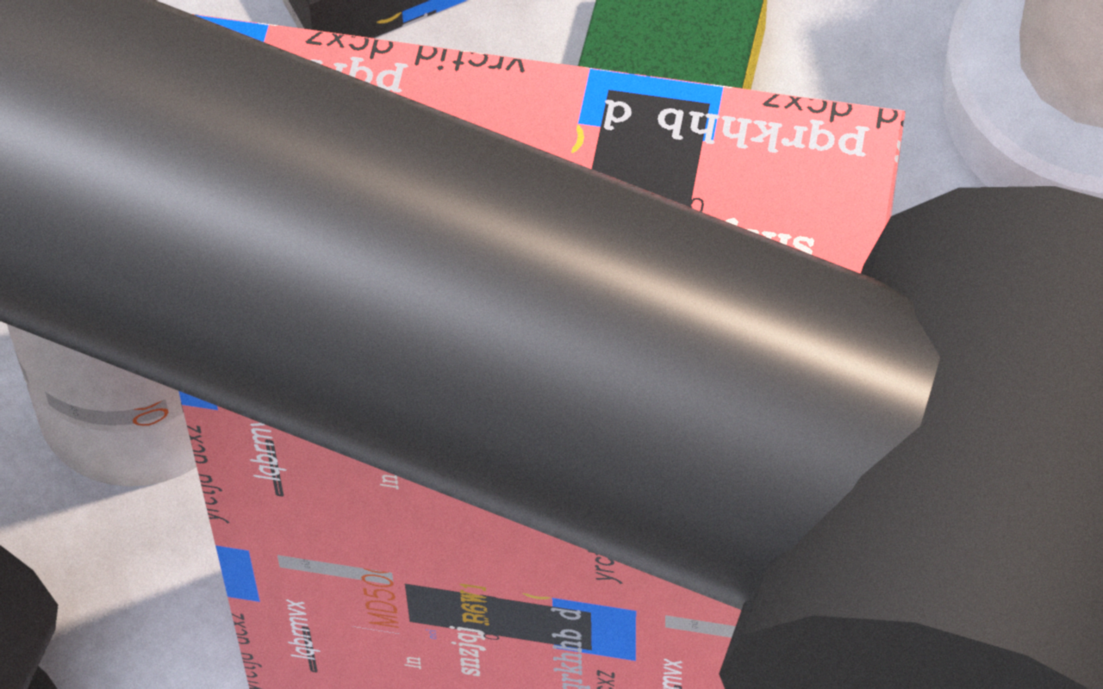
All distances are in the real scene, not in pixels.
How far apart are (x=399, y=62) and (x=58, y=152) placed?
237mm

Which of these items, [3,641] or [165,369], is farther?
[3,641]

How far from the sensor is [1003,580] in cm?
58.6

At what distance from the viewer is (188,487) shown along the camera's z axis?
112.9 cm

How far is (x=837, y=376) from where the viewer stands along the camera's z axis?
0.61 meters

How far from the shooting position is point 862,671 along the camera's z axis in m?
0.61

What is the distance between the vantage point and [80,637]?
1098 millimetres

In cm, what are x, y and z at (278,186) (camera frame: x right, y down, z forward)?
(-5.4, -3.1, 61.2)

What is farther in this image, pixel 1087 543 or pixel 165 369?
pixel 165 369

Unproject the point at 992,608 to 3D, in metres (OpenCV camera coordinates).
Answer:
(0.082, 0.049, 0.583)

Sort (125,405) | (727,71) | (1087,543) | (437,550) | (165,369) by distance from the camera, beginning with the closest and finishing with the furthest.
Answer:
(1087,543) < (165,369) < (437,550) < (125,405) < (727,71)

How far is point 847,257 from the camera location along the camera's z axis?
803 millimetres

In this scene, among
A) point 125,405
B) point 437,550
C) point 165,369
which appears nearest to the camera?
point 165,369

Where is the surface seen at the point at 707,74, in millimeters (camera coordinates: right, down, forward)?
(59, -102, 1174)

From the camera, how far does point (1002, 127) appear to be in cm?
116.3

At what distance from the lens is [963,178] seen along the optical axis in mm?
1193

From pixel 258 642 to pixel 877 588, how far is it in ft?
1.60

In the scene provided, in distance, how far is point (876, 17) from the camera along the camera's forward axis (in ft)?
4.05

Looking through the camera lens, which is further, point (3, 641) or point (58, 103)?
point (3, 641)

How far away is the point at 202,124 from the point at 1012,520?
17.6 cm

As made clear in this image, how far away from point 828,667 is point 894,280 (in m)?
0.09

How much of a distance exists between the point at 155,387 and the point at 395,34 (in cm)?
22.3

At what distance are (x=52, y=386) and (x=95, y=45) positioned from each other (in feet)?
1.55
